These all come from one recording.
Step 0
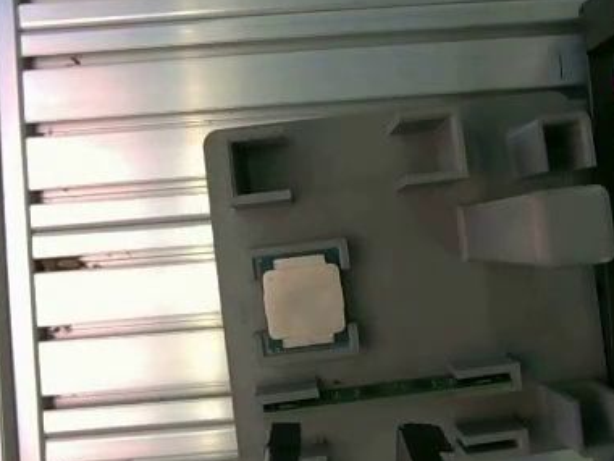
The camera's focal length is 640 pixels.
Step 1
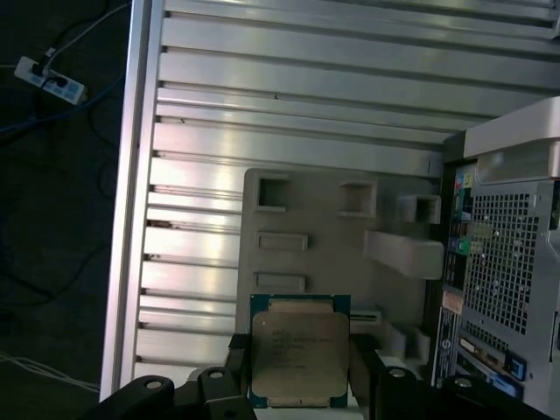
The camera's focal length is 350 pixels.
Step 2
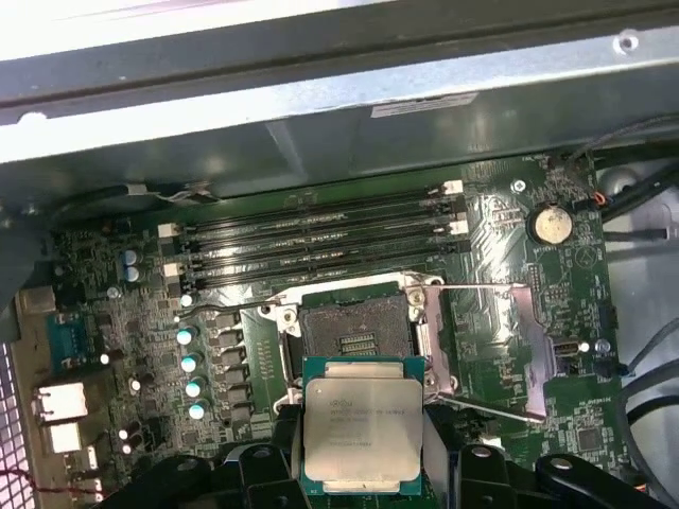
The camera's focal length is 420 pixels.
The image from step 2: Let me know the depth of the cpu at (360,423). Roughly 15.1 cm from the viewpoint.
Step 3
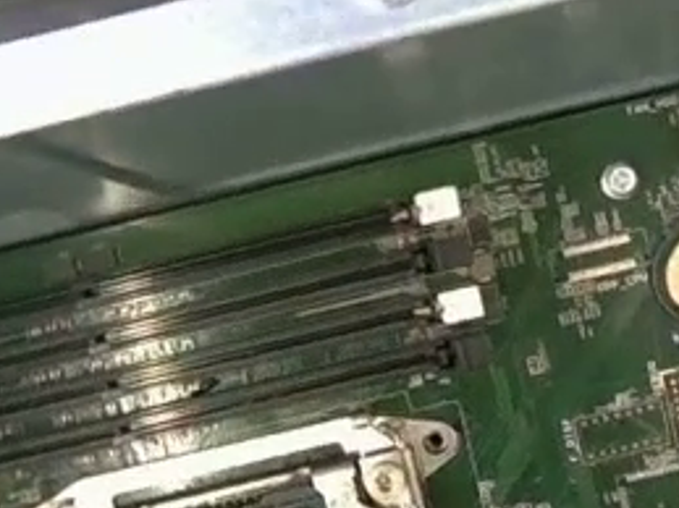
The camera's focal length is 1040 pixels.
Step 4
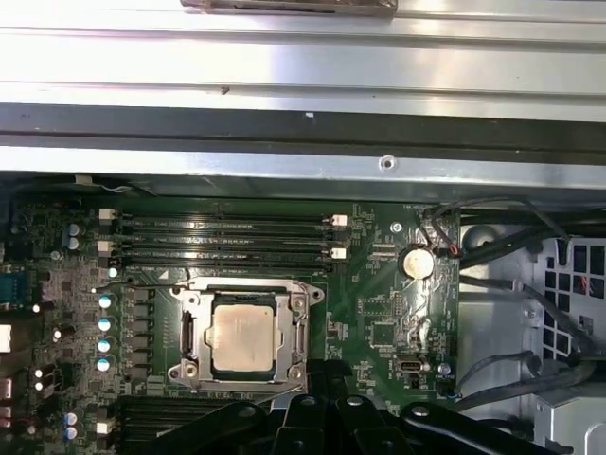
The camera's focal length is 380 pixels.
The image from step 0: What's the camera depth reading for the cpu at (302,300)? It's about 35.4 cm away.
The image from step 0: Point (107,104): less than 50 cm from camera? Yep.
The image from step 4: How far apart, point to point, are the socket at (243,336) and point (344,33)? Roughly 23.1 cm in a straight line.
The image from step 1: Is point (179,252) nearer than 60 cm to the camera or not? Yep.
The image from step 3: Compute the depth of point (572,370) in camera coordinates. It's about 22.7 cm away.
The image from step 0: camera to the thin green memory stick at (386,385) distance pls 36.7 cm from the camera.
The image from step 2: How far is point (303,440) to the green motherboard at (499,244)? The distance is about 14.8 cm.
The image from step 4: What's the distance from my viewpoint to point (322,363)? It's roughly 15.4 cm from the lens.
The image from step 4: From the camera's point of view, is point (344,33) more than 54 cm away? Nope.
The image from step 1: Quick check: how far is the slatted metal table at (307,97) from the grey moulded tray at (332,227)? I'd say 15.3 cm.
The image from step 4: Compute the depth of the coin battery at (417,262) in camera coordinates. I'd say 24.9 cm.
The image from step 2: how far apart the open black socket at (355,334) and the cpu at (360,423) Looks like 8.0 cm.
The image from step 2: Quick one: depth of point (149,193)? Point (149,193) sits about 19.5 cm away.
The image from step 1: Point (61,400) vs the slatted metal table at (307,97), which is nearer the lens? Closer: the slatted metal table at (307,97)
